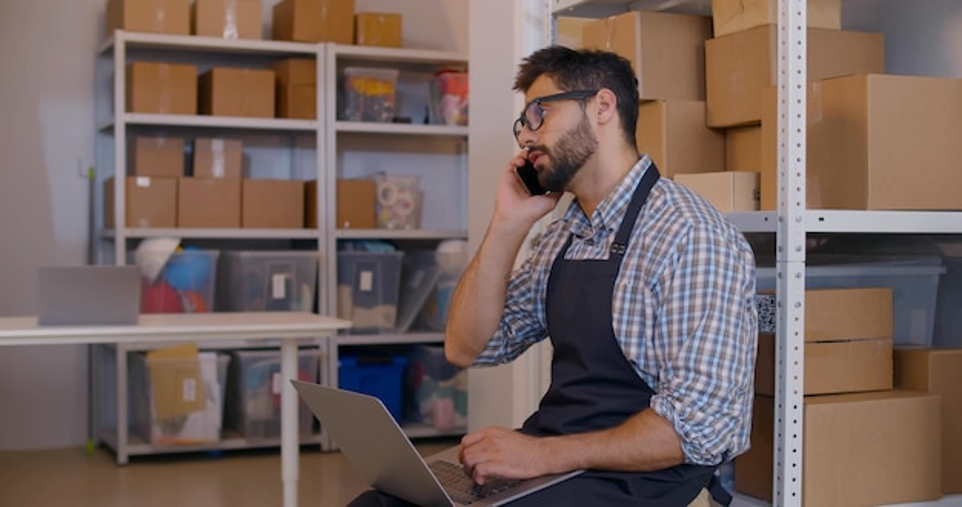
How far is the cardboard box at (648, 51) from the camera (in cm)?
282.6
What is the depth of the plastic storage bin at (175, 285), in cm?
527.0
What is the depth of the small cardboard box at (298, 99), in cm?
549.2
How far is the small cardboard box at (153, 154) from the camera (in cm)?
534.4
